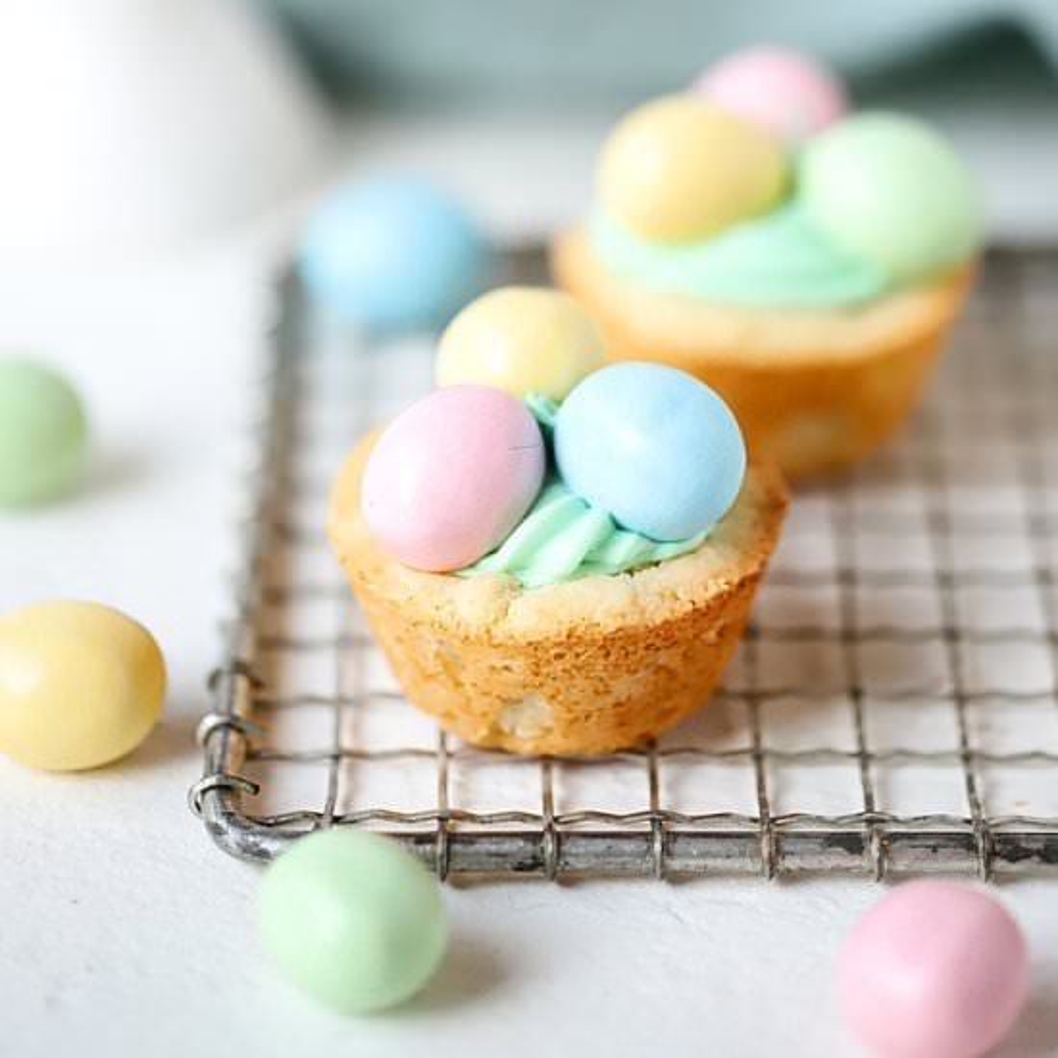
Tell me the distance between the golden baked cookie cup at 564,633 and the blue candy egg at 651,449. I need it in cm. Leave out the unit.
2.1
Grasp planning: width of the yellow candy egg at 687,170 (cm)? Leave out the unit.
1.7
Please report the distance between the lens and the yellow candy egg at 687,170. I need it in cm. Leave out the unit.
35.6
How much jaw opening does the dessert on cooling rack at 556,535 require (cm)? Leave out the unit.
4.8
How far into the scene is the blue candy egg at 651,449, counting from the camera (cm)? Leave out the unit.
30.0
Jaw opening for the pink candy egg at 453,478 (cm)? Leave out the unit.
2.0
